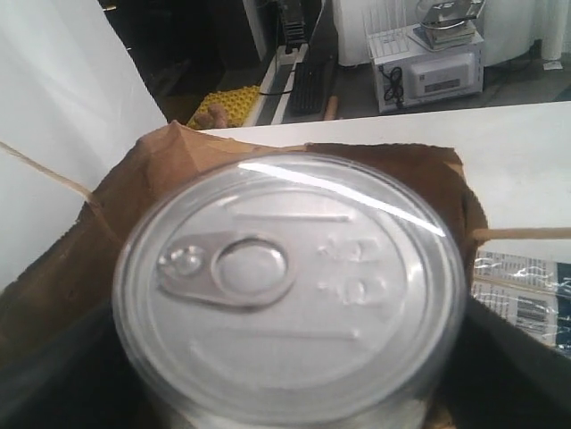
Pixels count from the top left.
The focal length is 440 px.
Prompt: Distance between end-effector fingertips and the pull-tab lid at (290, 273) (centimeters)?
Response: 3.4

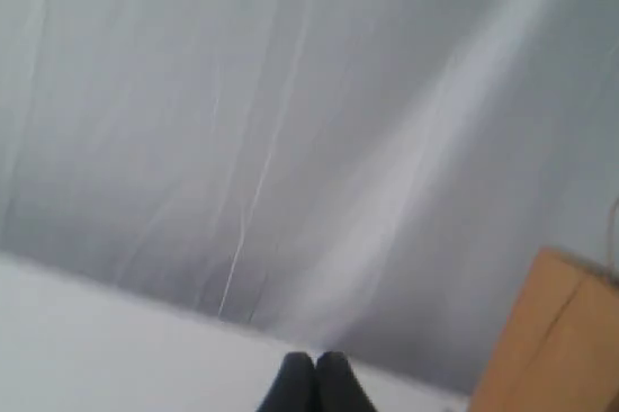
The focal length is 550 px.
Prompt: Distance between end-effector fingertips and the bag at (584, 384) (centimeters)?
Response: 30.0

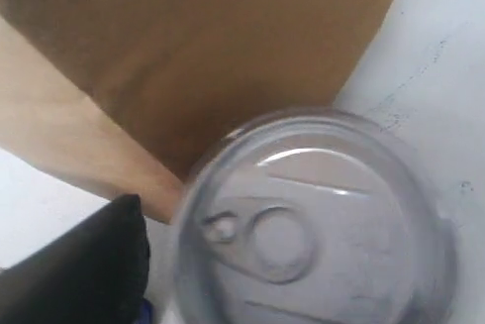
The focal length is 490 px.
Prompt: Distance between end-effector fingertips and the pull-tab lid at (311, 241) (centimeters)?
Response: 0.6

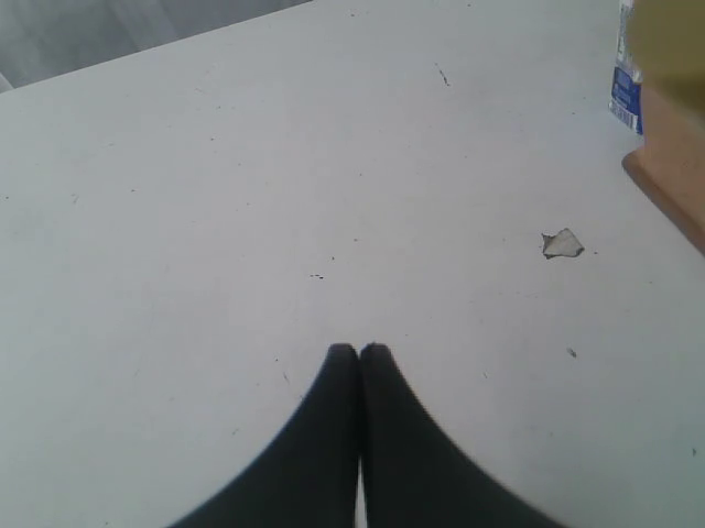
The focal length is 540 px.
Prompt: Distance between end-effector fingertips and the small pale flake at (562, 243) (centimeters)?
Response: 20.9

